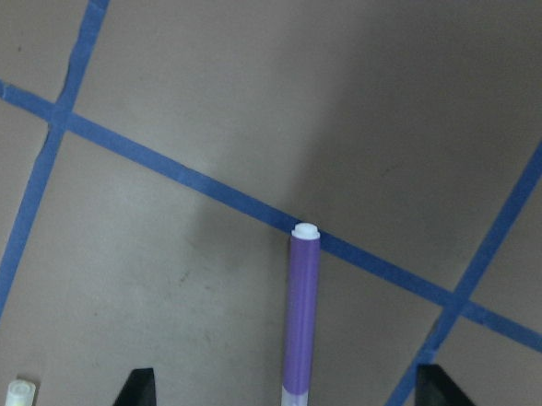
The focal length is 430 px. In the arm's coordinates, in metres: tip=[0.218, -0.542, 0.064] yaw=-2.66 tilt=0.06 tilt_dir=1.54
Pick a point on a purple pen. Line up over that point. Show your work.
Purple pen: pixel (305, 243)
Where the gripper would land: (277, 308)
Error right in the image ≈ 0.014 m
Error up in the image ≈ 0.037 m
Image right, in the arm's axes = (cos(yaw), sin(yaw)) = (cos(-2.66), sin(-2.66)) = (-0.886, -0.463)
Image up, in the arm's axes = (-sin(yaw), cos(yaw)) = (0.463, -0.886)
Move = error right * image right + error up * image up = 0.014 * (-0.886, -0.463) + 0.037 * (0.463, -0.886) = (0.005, -0.039) m
New position = tip + move = (0.218, -0.542) + (0.005, -0.039) = (0.223, -0.581) m
Distance to move = sqrt(0.005^2 + (-0.039)^2) = 0.039 m
Lined up before the move (within 0.02 m)? 0.039 >= 0.02, so no
